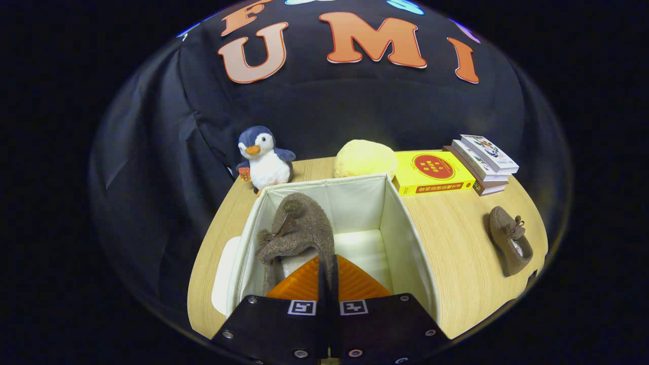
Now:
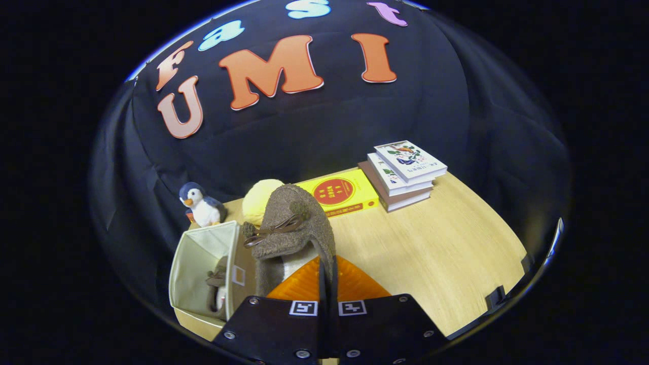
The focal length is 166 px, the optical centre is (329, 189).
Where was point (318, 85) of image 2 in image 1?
[421, 66]
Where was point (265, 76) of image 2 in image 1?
[373, 42]
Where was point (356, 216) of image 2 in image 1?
[455, 195]
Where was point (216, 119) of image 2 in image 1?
[300, 67]
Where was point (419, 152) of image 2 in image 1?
[497, 149]
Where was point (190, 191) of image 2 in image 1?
[260, 136]
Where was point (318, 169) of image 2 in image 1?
[403, 144]
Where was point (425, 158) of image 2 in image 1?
[504, 156]
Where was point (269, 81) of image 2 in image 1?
[376, 46]
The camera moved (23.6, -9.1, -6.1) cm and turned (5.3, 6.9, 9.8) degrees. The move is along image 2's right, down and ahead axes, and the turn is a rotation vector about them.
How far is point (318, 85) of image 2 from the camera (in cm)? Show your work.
Same point in image 1: (421, 66)
Lens distortion: too large to triangulate
Depth by eye: about 49.5 cm
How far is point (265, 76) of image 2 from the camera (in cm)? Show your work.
Same point in image 1: (373, 42)
Lens distortion: too large to triangulate
Depth by eye: about 42.8 cm
